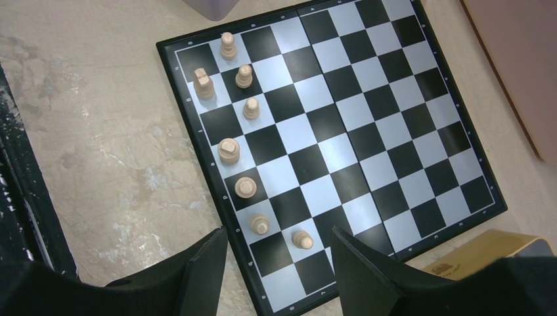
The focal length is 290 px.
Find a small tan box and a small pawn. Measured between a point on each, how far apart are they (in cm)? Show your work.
Small tan box: at (498, 243), depth ~ 28.3 cm
Small pawn: at (228, 51), depth ~ 25.9 cm
Difference in the image plane ~ 32.2 cm
Depth difference = 28.3 - 25.9 = 2.4 cm
Distance = sqrt(difference in the image plane**2 + depth difference**2) = sqrt(32.2**2 + 2.4**2) = 32.3 cm
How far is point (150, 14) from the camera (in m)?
0.281
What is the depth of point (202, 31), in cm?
27.2
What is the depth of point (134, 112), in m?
0.269
